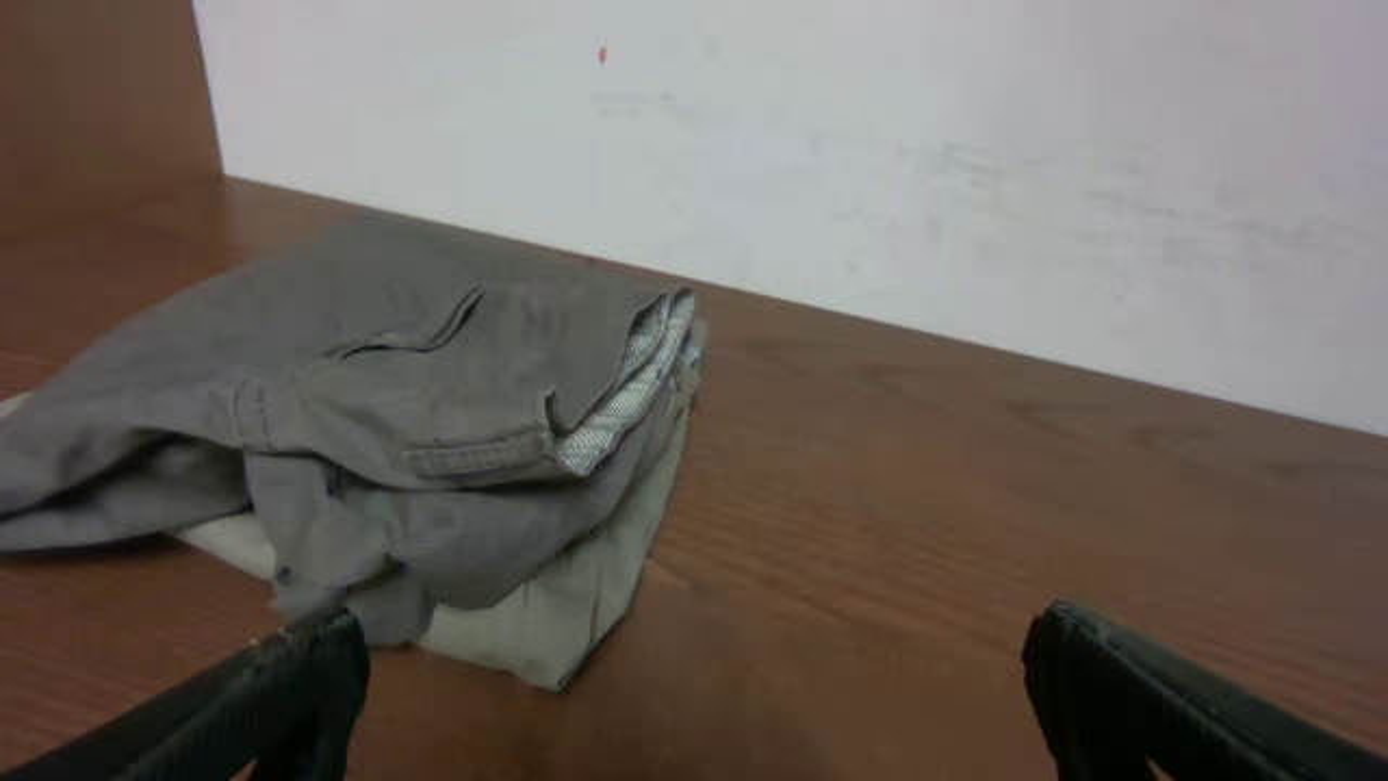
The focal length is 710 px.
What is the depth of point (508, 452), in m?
0.23
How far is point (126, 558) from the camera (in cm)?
28.4
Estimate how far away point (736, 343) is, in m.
0.53
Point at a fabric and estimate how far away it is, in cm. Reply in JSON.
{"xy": [243, 382], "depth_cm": 25.7}
